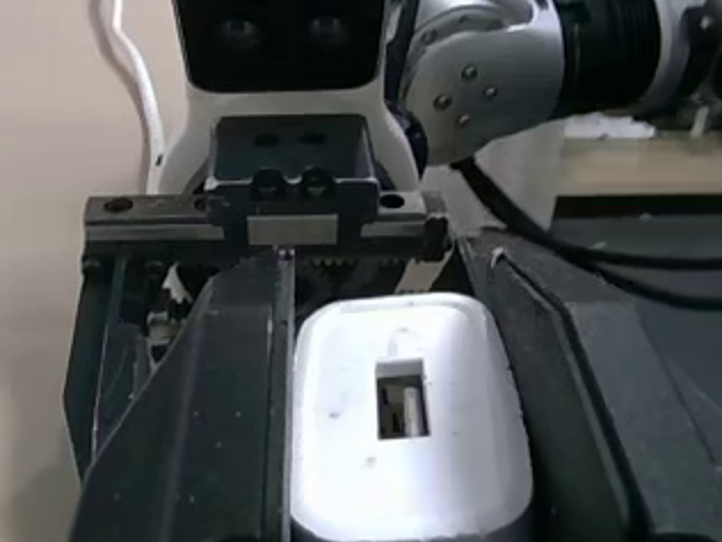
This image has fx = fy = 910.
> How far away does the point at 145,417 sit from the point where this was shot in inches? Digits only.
2.8
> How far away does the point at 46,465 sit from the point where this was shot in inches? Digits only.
8.0
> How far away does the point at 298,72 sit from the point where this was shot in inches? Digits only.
7.2
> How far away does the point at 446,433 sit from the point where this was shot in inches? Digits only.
3.1
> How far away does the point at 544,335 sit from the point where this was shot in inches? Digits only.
3.2
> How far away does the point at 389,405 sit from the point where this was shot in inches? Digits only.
3.3
